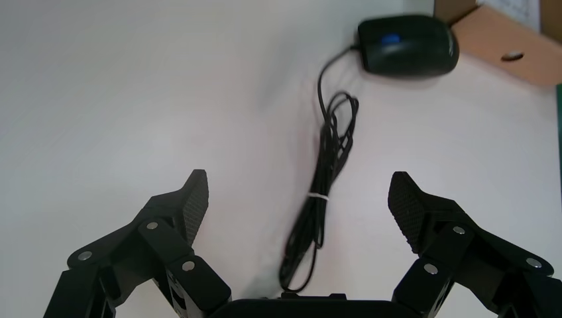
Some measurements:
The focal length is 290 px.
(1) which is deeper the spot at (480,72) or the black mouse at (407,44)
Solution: The spot at (480,72) is the farther one.
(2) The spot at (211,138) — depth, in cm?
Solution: Looks like 24 centimetres.
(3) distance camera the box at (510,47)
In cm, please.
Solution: 31 centimetres from the camera.
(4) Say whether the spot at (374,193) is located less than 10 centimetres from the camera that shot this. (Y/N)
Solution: N
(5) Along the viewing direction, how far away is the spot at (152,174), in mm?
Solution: About 226 millimetres.
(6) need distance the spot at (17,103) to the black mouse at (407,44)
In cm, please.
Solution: It comes to 33 centimetres.
